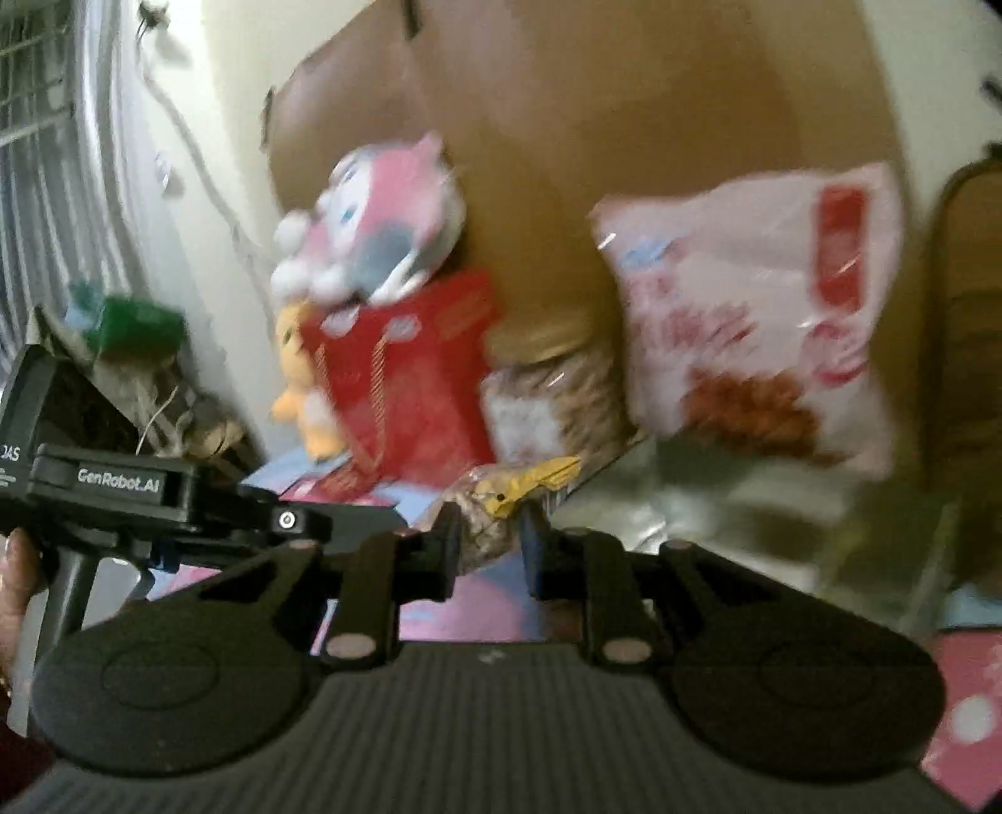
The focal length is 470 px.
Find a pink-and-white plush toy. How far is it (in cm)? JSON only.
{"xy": [391, 213], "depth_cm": 37.0}
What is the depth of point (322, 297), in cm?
43.9
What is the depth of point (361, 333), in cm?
40.5
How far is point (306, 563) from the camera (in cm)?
7.8
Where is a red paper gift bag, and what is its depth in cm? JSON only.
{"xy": [401, 371], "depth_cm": 39.7}
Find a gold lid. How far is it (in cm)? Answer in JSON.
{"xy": [526, 337], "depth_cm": 33.3}
